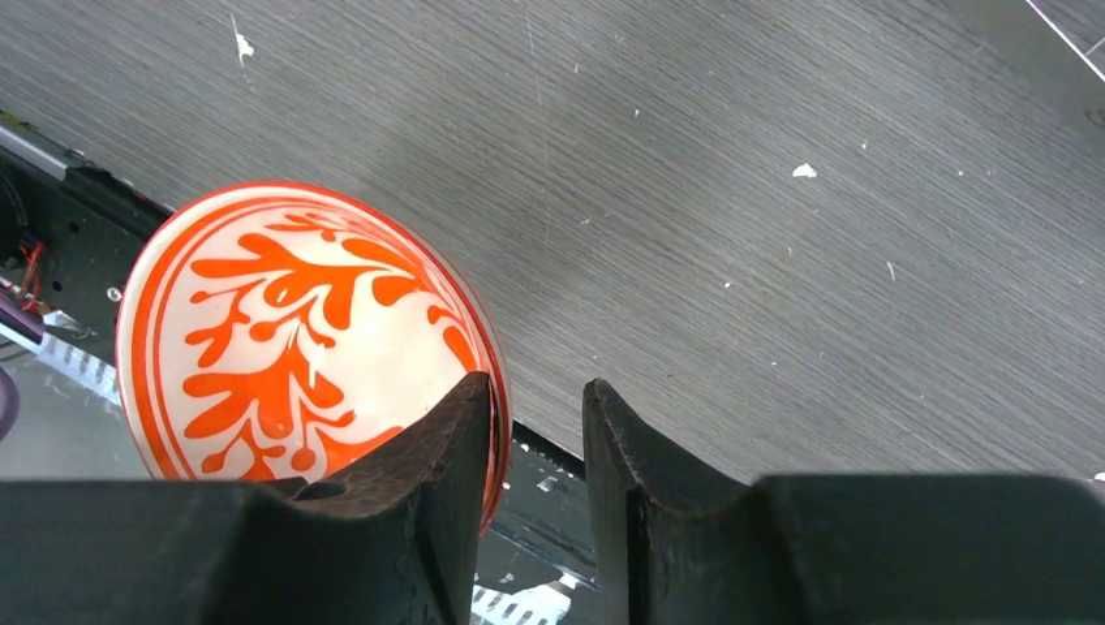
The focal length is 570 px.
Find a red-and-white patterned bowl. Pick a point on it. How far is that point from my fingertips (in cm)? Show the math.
Where the fingertips would meet: at (534, 388), depth ≈ 14.9 cm
Red-and-white patterned bowl: at (305, 326), depth ≈ 18.1 cm
Ahead = object depth - fingertip depth = 18.1 - 14.9 = 3.2 cm
Right of the fingertips ≈ -7.4 cm
Down from the fingertips ≈ -1.6 cm
Straight-line distance = √(ahead² + right² + down²) = √(3.2² + (-7.4)² + (-1.6)²) = 8.2 cm
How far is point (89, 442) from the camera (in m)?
0.365
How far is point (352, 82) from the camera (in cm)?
27.5
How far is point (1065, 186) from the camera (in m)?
0.249
